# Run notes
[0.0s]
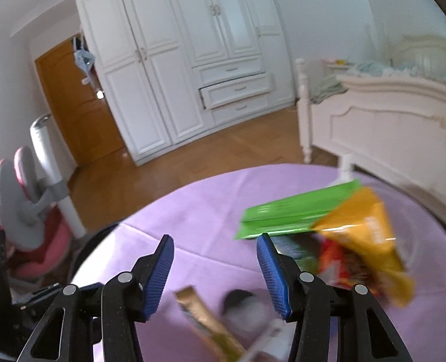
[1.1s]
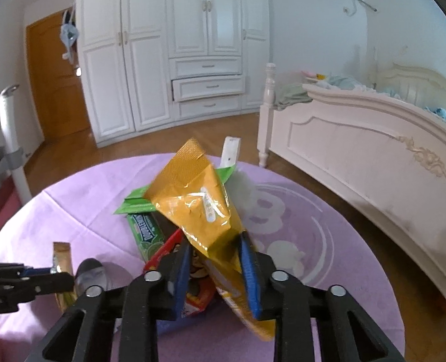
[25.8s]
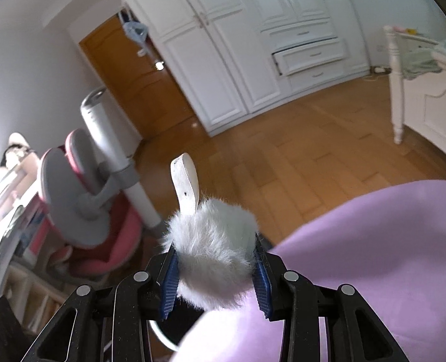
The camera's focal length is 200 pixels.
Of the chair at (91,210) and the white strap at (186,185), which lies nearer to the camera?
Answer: white strap
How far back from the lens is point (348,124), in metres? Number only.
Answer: 1.17
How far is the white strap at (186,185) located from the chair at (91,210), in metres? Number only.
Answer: 0.59
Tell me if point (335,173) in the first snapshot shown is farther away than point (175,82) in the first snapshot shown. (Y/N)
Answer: N
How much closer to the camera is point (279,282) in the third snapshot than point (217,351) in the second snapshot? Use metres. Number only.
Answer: 0.03
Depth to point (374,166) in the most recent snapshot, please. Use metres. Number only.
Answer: 0.82
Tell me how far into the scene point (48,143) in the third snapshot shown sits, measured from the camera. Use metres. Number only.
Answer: 1.23
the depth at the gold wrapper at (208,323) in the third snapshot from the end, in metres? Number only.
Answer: 0.15
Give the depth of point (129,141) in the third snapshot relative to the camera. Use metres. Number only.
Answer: 2.70
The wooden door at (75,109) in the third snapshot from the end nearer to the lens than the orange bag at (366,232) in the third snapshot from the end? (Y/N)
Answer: N
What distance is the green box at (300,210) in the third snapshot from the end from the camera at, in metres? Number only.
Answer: 0.21
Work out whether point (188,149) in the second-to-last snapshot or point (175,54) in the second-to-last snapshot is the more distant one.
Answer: point (175,54) in the second-to-last snapshot
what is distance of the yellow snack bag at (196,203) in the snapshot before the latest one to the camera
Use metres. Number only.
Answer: 0.11
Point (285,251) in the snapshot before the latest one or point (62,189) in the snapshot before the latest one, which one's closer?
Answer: point (285,251) in the snapshot before the latest one
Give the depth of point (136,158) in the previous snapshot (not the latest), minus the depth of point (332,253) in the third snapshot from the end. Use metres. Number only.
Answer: 0.19
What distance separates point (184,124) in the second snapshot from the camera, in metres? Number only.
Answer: 2.10
